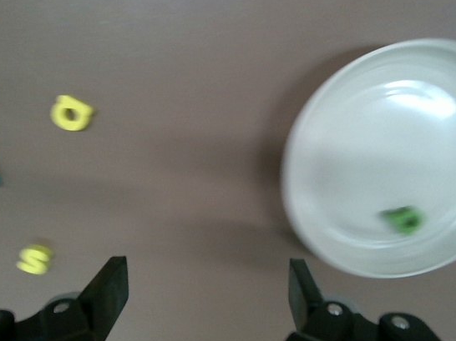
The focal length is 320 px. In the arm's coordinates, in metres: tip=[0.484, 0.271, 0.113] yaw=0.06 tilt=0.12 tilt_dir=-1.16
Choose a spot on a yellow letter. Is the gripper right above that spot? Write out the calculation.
Yellow letter: pixel (71, 113)
Where the gripper would land: (212, 190)
Error right in the picture ≈ -0.110 m
Error up in the picture ≈ 0.069 m
Picture right, in the arm's axes = (cos(yaw), sin(yaw)) = (cos(0.06), sin(0.06)) = (0.998, 0.060)
Picture up, in the arm's axes = (-sin(yaw), cos(yaw)) = (-0.060, 0.998)
Move = error right · picture right + error up · picture up = -0.110 · (0.998, 0.060) + 0.069 · (-0.060, 0.998) = (-0.114, 0.062) m
Goal = tip + move = (0.484, 0.271) + (-0.114, 0.062) = (0.370, 0.333) m
Distance to move = √((-0.114)² + 0.062²) = 0.130 m
Lined up (within 0.02 m)? 0.130 ≥ 0.02, so no
